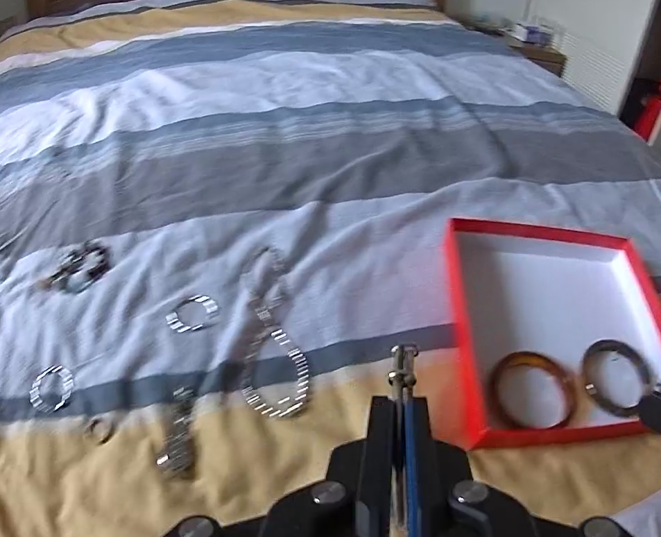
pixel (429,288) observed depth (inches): 14.7
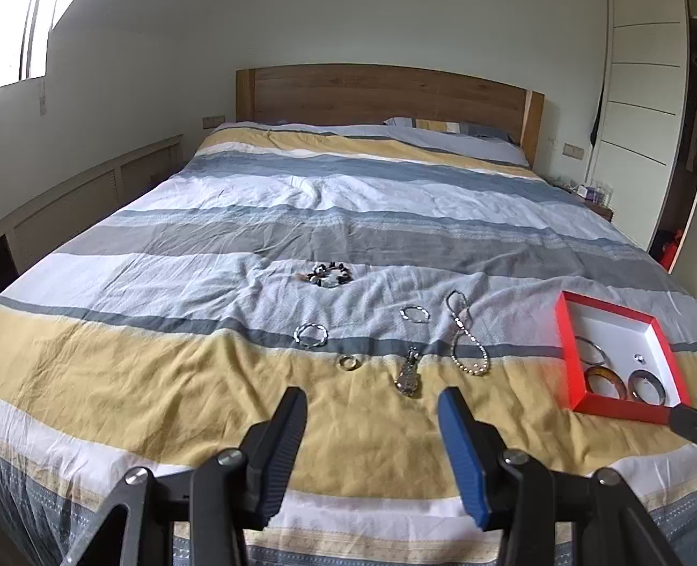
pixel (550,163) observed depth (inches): 71.1
